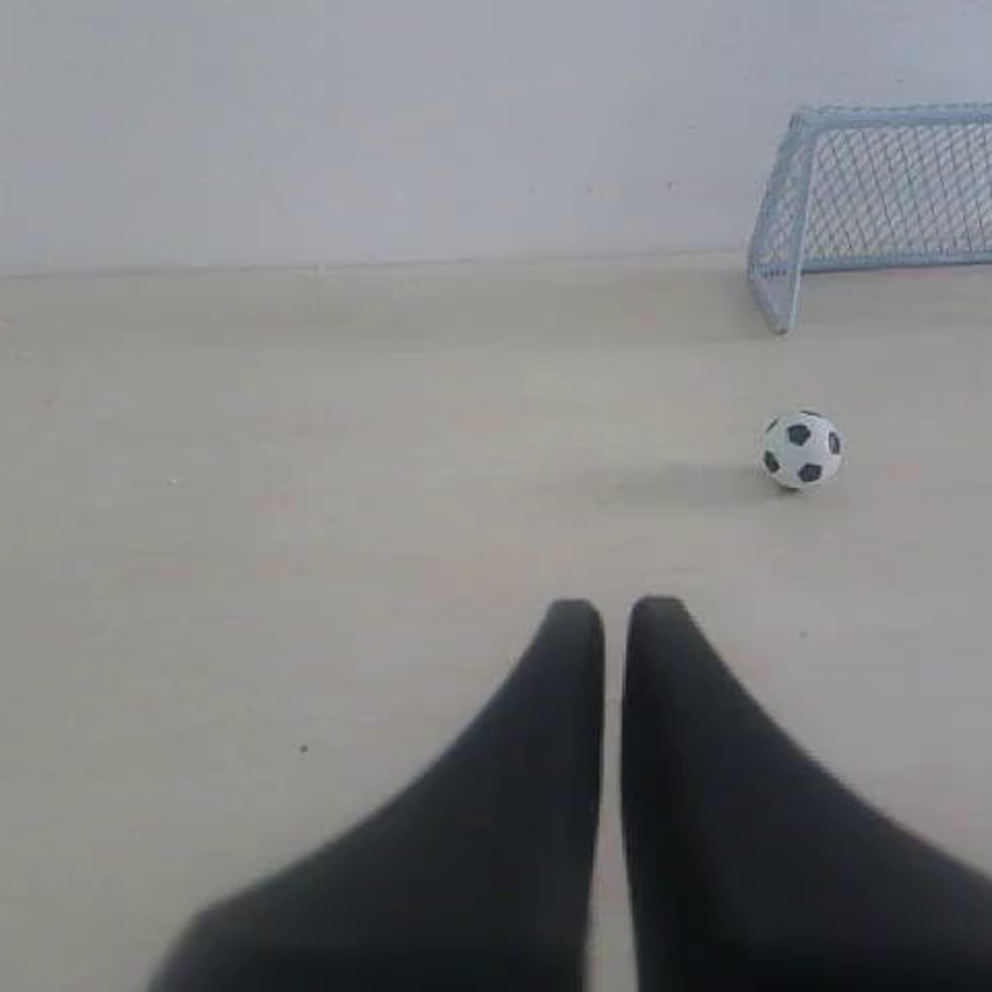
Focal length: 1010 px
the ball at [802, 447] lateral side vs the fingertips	right
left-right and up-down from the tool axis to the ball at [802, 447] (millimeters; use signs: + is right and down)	[78, 81]
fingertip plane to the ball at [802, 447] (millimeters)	311
